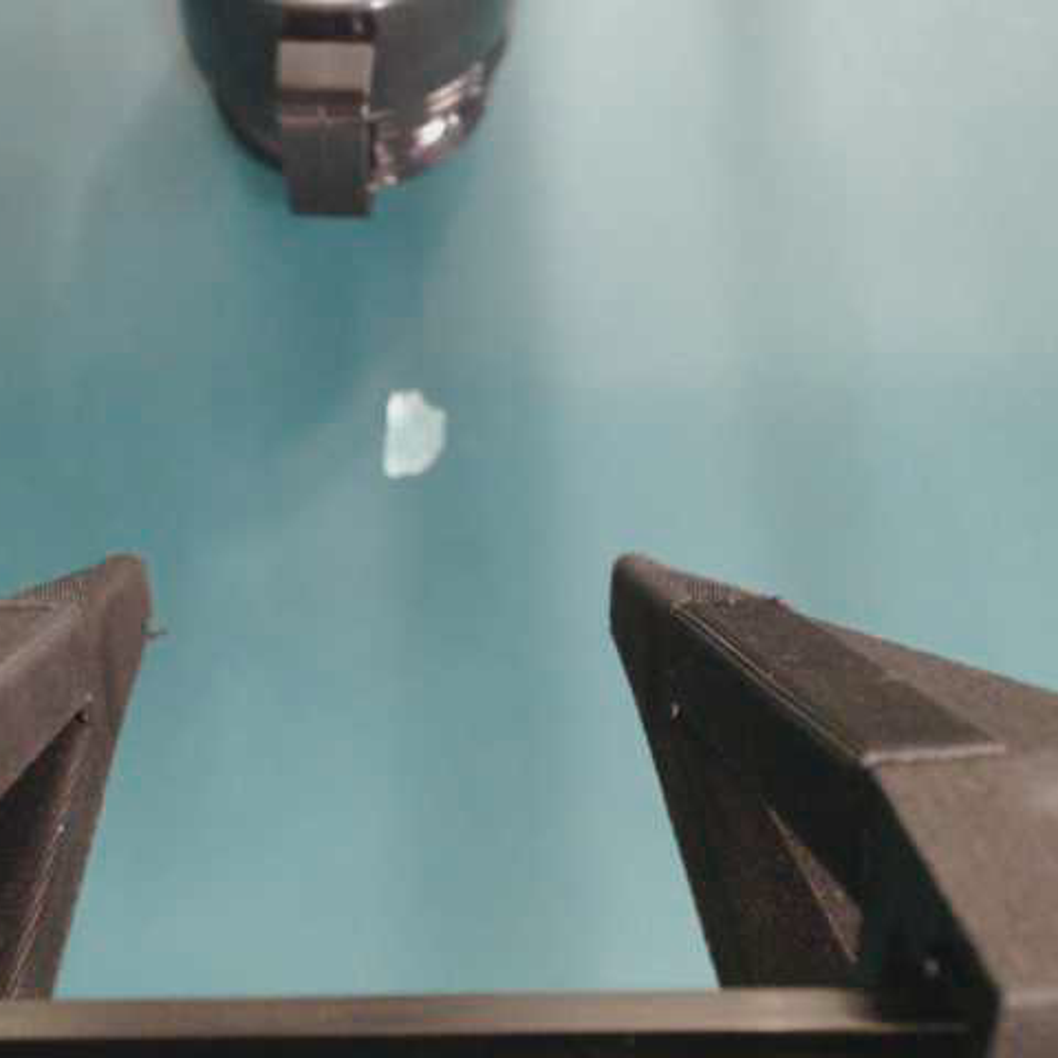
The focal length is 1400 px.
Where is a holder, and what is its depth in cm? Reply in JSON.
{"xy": [382, 76], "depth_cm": 26.0}
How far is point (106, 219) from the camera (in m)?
0.305
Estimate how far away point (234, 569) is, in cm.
28.1
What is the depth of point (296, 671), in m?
0.275
